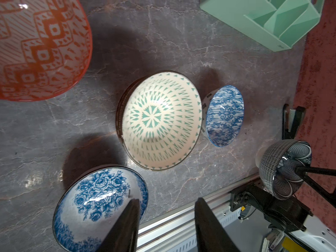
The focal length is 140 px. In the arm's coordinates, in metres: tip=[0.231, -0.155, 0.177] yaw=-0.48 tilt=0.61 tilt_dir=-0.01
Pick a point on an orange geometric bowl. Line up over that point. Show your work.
Orange geometric bowl: pixel (26, 48)
Going straight down, the gripper lands at: (132, 161)
Error right in the picture: about -0.086 m
Error up in the picture: about 0.116 m
Picture right, in the arm's axes = (cos(yaw), sin(yaw)) = (cos(-0.48), sin(-0.48)) = (0.887, -0.462)
Picture up, in the arm's axes = (-sin(yaw), cos(yaw)) = (0.462, 0.887)
Move = error right * picture right + error up * picture up = -0.086 * (0.887, -0.462) + 0.116 * (0.462, 0.887) = (-0.023, 0.143) m
Target = tip + move = (0.231, -0.155) + (-0.023, 0.143) = (0.208, -0.012) m
Distance to move = sqrt((-0.023)^2 + 0.143^2) = 0.145 m
Lined up to begin with (within 0.02 m)? 0.145 >= 0.02, so no
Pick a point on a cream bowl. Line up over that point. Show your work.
Cream bowl: pixel (160, 121)
Going straight down, the gripper lands at: (132, 161)
Error right in the picture: about 0.066 m
Error up in the picture: about 0.030 m
Picture right, in the arm's axes = (cos(yaw), sin(yaw)) = (cos(-0.48), sin(-0.48)) = (0.887, -0.462)
Picture up, in the arm's axes = (-sin(yaw), cos(yaw)) = (0.462, 0.887)
Move = error right * picture right + error up * picture up = 0.066 * (0.887, -0.462) + 0.030 * (0.462, 0.887) = (0.072, -0.004) m
Target = tip + move = (0.231, -0.155) + (0.072, -0.004) = (0.303, -0.159) m
Distance to move = sqrt(0.072^2 + (-0.004)^2) = 0.072 m
Lined up to begin with (within 0.02 m)? 0.072 >= 0.02, so no
